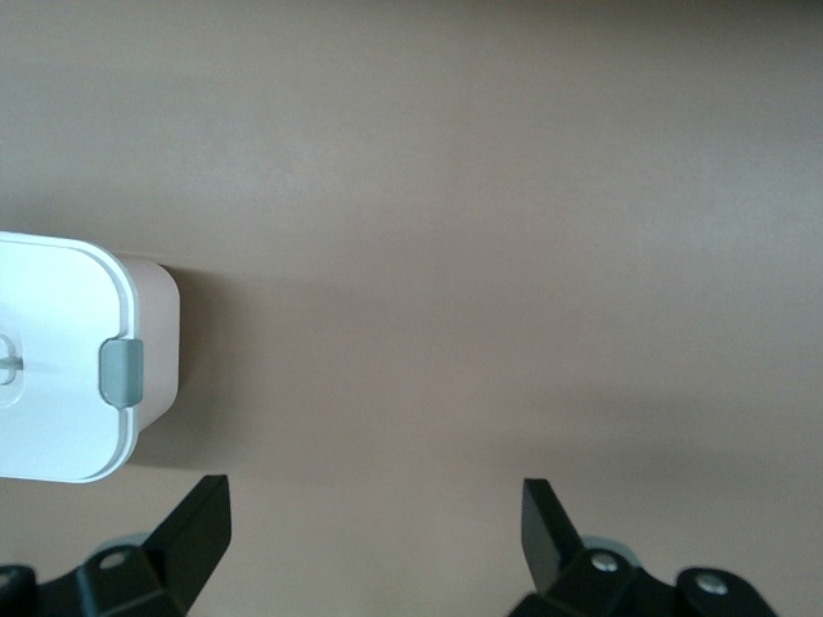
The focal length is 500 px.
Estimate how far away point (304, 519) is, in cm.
63.7
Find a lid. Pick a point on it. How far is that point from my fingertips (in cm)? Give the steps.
Where the fingertips would meet: at (381, 491), depth ~ 16.4 cm
Lid: at (70, 343), depth ~ 46.0 cm
Ahead = object depth - fingertip depth = 46.0 - 16.4 = 29.6 cm
Right of the fingertips ~ -31.1 cm
Down from the fingertips ~ -2.9 cm
Total distance = sqrt(ahead**2 + right**2 + down**2) = sqrt(29.6**2 + (-31.1)**2 + (-2.9)**2) = 43.0 cm
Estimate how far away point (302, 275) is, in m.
0.597
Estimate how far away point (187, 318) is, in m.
0.611
